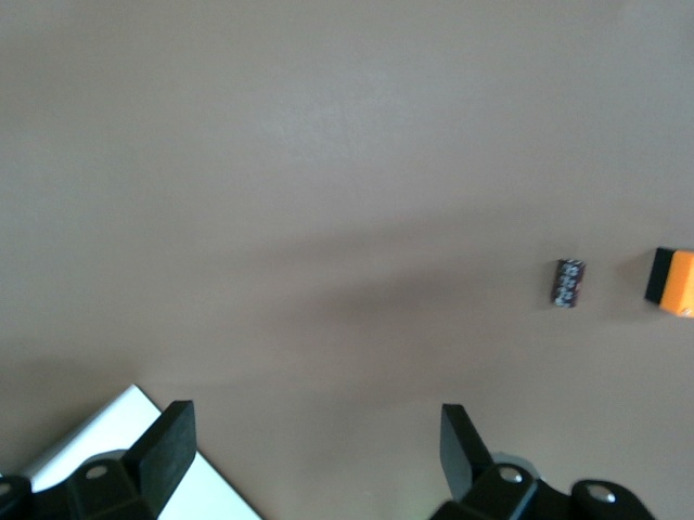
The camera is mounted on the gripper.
Question: Say the depth of the black block at (x=569, y=282). Use cm. Leave out the unit.
Answer: 55.1

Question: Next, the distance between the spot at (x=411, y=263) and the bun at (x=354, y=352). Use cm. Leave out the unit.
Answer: not found

Question: Compute the norm of the vector from the spot at (x=436, y=241) to the spot at (x=651, y=386). Use cm. Leave out the unit.
Answer: 39.1

